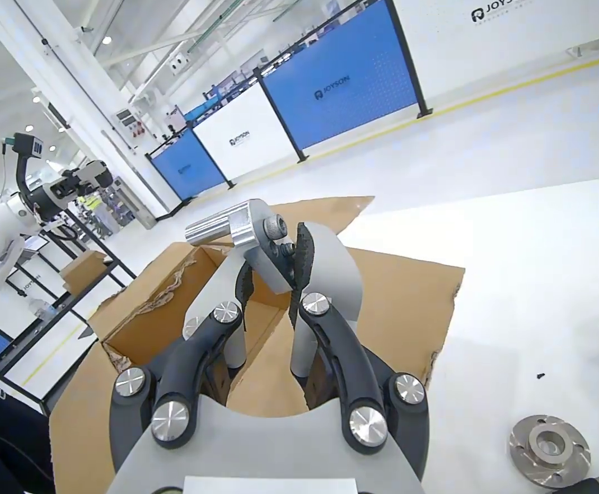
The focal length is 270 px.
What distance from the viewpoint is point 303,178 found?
112.80 inches

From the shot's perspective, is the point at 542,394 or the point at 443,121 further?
the point at 443,121

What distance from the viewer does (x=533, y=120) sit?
5.350ft

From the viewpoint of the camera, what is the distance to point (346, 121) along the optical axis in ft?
9.523

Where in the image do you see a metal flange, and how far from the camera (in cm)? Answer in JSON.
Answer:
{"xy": [549, 448], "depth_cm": 20.8}

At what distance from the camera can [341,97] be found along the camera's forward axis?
274.3cm

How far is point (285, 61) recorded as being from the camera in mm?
2684

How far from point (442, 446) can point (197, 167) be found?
14.827 ft

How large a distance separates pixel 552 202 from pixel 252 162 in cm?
370.4

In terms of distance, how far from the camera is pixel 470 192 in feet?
4.756

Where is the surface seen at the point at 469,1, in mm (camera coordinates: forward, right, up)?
(1883, 1281, 1831)

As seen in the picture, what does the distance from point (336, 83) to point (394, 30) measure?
676 mm

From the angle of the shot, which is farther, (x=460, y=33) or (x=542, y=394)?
(x=460, y=33)

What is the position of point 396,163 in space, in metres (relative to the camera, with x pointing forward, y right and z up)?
(2.103, 0.725, 0.641)

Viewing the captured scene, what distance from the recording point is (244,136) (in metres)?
3.489

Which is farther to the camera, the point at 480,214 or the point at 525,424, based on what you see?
the point at 480,214

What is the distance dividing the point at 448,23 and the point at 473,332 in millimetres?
2711

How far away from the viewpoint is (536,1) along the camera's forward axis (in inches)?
68.13
